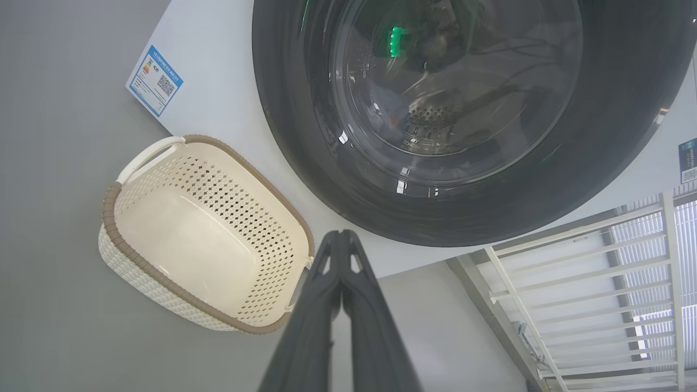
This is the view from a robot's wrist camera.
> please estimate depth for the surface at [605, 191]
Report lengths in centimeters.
Maybe 34.6 cm.
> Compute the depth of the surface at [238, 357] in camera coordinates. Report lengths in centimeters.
Close to 42.9 cm.
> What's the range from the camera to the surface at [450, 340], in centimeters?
Approximately 106.6 cm.
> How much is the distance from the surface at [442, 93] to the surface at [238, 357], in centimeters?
roughly 51.7 cm
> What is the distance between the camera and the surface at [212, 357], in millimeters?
Around 399 mm.
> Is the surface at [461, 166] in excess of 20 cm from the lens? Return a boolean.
True
